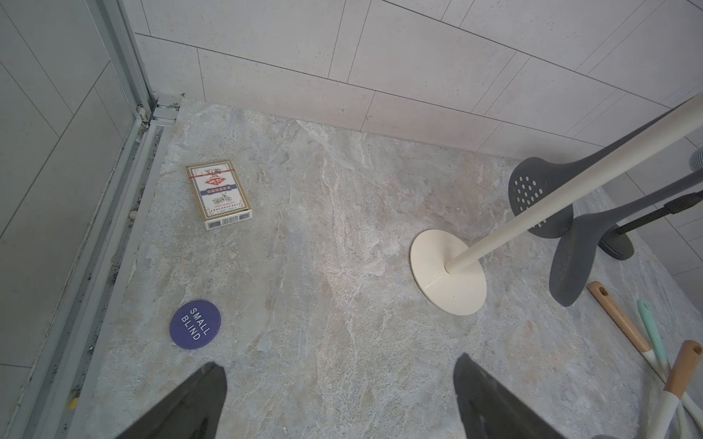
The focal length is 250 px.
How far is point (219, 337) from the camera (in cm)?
26.2
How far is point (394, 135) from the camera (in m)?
0.564
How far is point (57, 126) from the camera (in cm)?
27.0
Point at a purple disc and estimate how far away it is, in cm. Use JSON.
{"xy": [196, 319], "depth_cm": 26.2}
